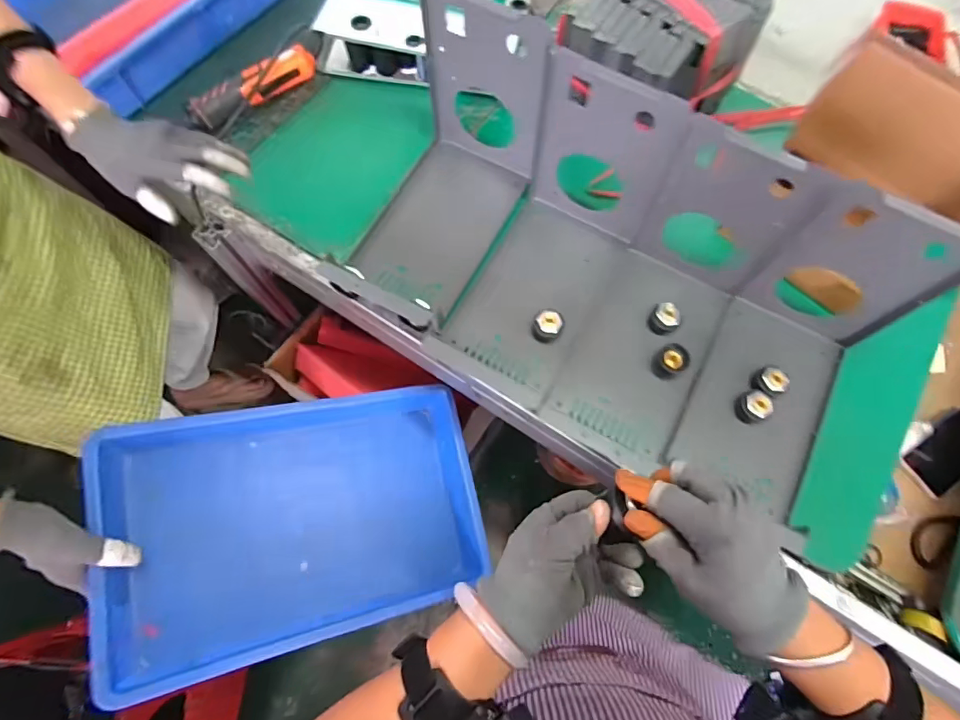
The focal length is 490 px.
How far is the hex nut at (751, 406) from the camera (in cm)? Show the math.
Edge pixels: (734, 406), (774, 406)
Real span parallel to the image plane ≈ 4.7 cm
Span in pixels = 774 - 734 = 40 px
Depth = focal length × real span / span in pixels = 490 × 4.7 / 40 = 57.6 cm
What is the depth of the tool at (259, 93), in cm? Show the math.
Edge pixels: (193, 124), (314, 54)
Real span parallel to the image plane ≈ 19.7 cm
Span in pixels = √((314 - 193)² + (124 - 54)²) = 140 px
Depth = focal length × real span / span in pixels = 490 × 19.7 / 140 = 69.0 cm
